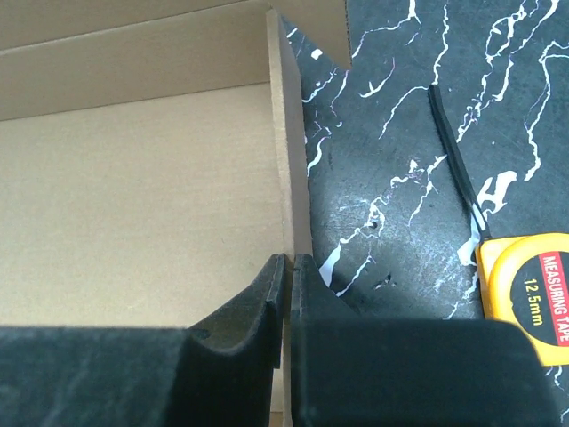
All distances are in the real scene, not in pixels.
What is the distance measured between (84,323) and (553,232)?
0.819 feet

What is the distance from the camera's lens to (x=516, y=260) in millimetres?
161

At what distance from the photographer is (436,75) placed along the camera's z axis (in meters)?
0.20

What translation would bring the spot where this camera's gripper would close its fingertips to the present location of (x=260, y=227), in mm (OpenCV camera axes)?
(-15, -12, 59)

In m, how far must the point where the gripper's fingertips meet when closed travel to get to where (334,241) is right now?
0.06

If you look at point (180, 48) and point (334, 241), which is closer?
point (180, 48)

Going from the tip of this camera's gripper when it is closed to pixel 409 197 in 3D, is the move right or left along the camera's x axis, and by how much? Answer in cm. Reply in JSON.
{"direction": "right", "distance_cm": 6.3}

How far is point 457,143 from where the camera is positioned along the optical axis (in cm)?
19.3

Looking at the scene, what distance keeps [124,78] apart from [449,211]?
18.1 centimetres

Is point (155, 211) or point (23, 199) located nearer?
point (155, 211)

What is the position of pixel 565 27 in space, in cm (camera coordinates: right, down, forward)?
(14.5, -9.6, 18.8)

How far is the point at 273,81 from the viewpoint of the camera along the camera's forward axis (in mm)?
150

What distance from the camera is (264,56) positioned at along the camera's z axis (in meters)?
0.19

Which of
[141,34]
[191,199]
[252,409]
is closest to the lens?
[252,409]

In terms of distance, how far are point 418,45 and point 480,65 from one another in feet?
0.11

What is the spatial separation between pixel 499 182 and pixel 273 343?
158mm

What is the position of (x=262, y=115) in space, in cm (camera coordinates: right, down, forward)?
(-1.2, -5.4, 21.4)

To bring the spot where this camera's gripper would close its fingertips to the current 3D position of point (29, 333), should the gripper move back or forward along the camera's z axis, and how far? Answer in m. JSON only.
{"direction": "back", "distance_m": 0.115}

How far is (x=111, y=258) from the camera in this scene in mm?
229

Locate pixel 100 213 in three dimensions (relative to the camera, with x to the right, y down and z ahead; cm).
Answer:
(-10.7, 0.0, 23.3)

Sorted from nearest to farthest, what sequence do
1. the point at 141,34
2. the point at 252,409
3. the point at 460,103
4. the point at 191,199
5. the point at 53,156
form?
the point at 252,409
the point at 141,34
the point at 460,103
the point at 191,199
the point at 53,156

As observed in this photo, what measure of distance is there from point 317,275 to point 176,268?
0.12m

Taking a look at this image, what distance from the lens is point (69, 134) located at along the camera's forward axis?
243 millimetres

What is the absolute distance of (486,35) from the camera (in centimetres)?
19.7

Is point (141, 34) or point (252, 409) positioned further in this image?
point (141, 34)

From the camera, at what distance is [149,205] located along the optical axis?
0.741ft
